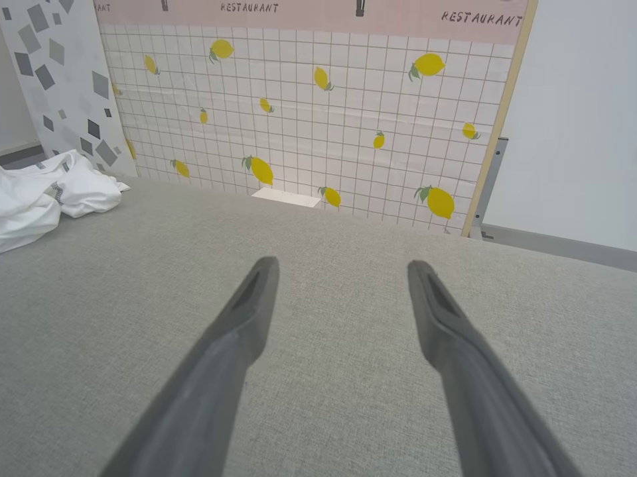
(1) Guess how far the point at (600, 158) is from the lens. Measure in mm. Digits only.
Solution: 894
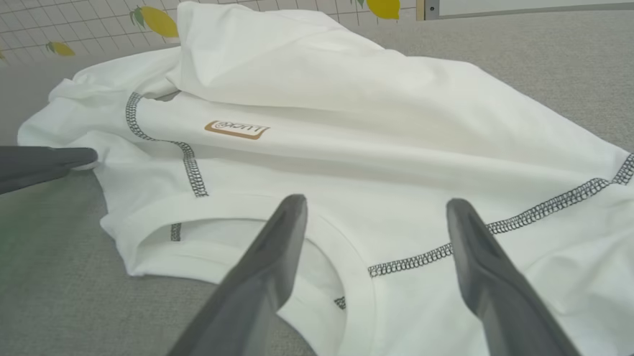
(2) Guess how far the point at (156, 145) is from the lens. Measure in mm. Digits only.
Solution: 272
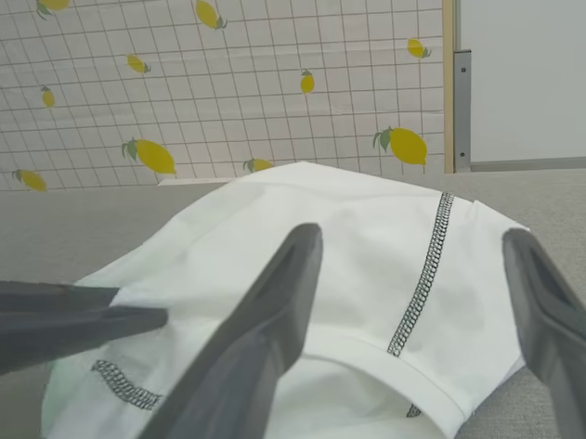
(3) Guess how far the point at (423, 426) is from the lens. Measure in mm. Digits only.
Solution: 231
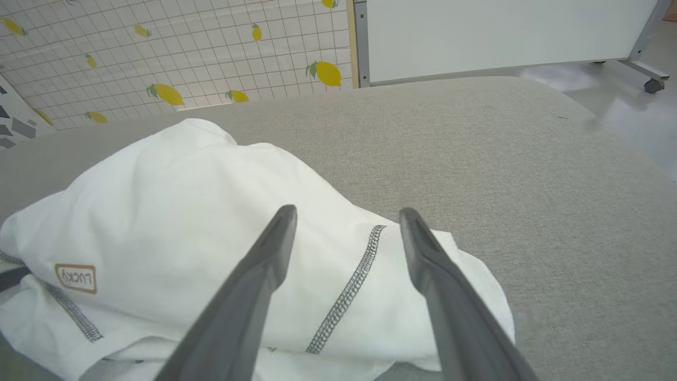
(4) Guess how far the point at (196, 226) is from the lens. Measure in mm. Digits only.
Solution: 172
